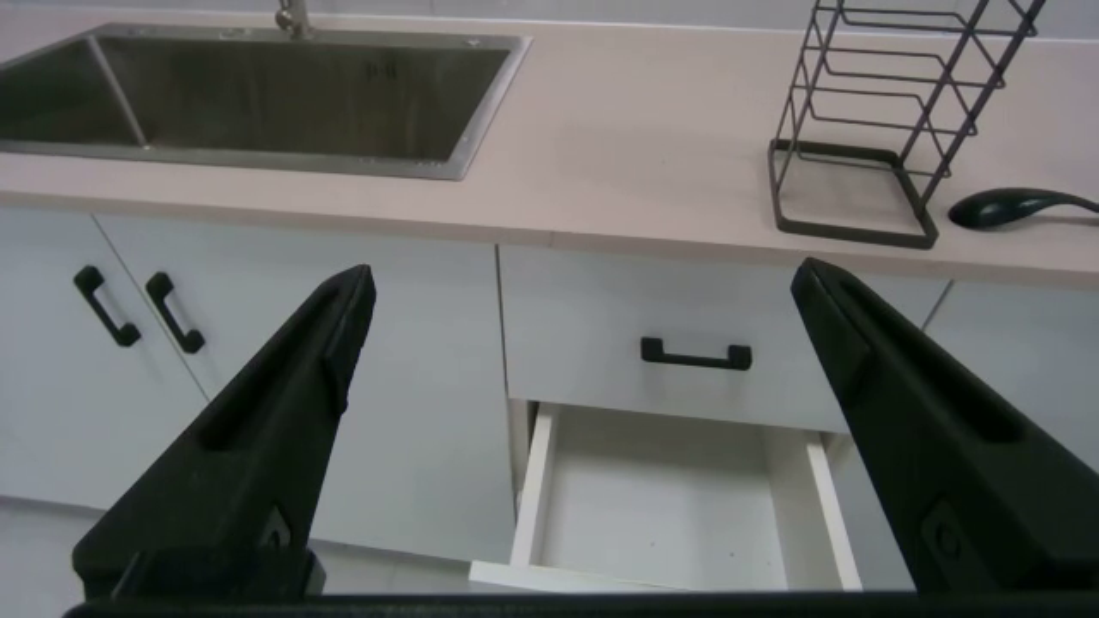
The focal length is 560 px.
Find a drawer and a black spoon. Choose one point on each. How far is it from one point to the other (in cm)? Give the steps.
Drawer: pixel (677, 503), depth ≈ 69.7 cm
Black spoon: pixel (998, 206), depth ≈ 44.1 cm
Offset across the image ≈ 37.3 cm
Depth offset = 69.7 − 44.1 = 25.6 cm
Straight-line distance = √(offset across the image² + depth offset²) = √(37.3² + 25.6²) = 45.2 cm
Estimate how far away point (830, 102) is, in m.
0.655
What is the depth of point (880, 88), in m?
0.691
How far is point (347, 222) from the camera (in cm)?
45.1
